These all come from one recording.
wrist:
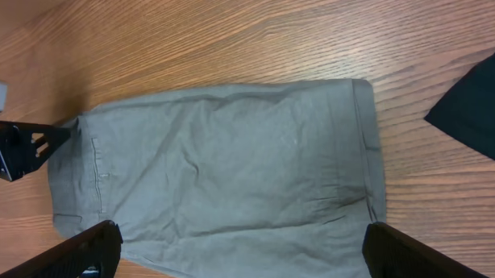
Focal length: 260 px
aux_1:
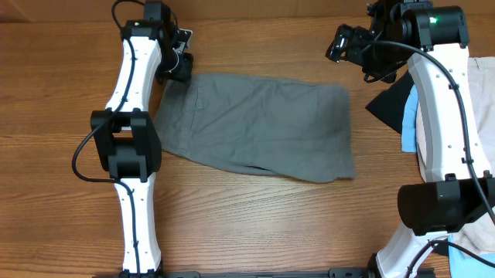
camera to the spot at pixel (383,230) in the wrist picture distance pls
about 0.08 m
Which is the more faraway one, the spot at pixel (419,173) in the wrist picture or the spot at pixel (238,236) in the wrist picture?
the spot at pixel (238,236) in the wrist picture
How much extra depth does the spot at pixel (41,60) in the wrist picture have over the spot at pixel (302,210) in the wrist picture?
about 0.16 m
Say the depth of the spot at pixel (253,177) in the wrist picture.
about 0.35 m
